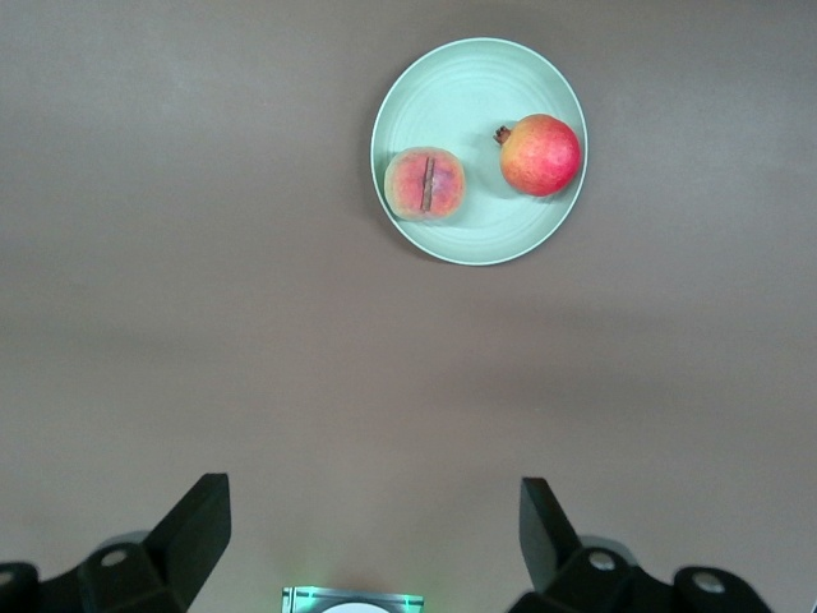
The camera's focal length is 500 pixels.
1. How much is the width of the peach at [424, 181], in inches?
Approx. 2.9 in.
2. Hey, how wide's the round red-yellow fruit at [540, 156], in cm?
Approx. 7.5 cm.
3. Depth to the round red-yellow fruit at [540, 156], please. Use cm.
Approx. 47.0 cm.
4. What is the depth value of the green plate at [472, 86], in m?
Approx. 0.511 m.
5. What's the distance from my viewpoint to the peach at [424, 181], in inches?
Approx. 17.2 in.
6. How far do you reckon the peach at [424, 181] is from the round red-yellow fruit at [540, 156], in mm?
Approx. 121 mm.
